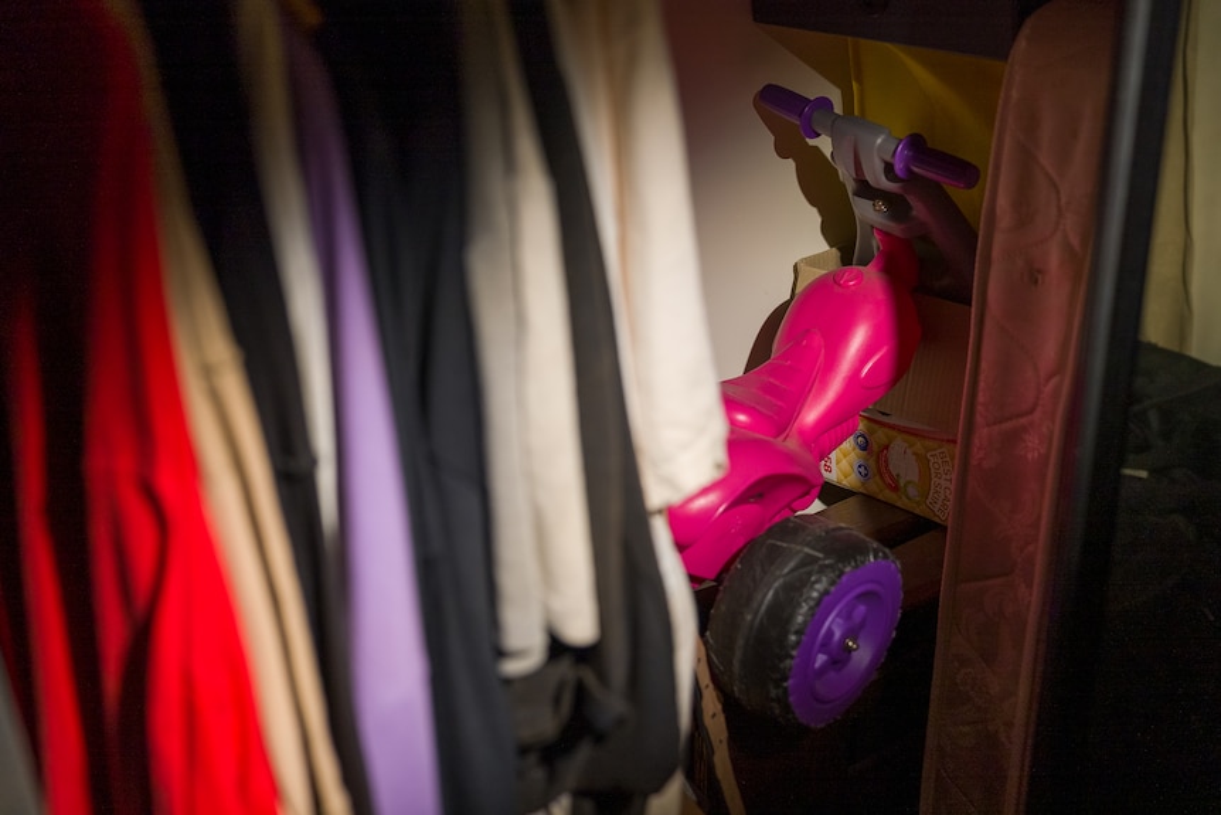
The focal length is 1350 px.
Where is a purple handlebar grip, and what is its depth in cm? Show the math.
Location: (932, 165)
Edges: (895, 150), (978, 180)
Apparent span = sqrt((978 - 895)**2 + (180 - 150)**2) = 88 px
True span ~ 8.3 cm
Distance from the camera = focal length * true span / apparent span = 1350 * 8.3 / 88 = 127.3 cm
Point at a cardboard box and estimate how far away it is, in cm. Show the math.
Location: (907, 414)
Edges: (910, 510), (915, 295)
Apparent span = sqrt((915 - 910)**2 + (510 - 295)**2) = 215 px
True span ~ 23.5 cm
Distance from the camera = focal length * true span / apparent span = 1350 * 23.5 / 215 = 147.6 cm
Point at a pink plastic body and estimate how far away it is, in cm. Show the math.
Location: (802, 401)
Edges: (689, 574), (910, 245)
Apparent span = sqrt((910 - 689)**2 + (574 - 245)**2) = 396 px
True span ~ 40.6 cm
Distance from the camera = focal length * true span / apparent span = 1350 * 40.6 / 396 = 138.4 cm
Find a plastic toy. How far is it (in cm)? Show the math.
Location: (799, 414)
Edges: (759, 709), (890, 136)
Apparent span = sqrt((890 - 759)**2 + (709 - 136)**2) = 588 px
True span ~ 56.8 cm
Distance from the camera = focal length * true span / apparent span = 1350 * 56.8 / 588 = 130.4 cm
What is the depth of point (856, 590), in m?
1.26
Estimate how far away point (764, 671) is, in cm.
123.6
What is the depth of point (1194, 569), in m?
1.31
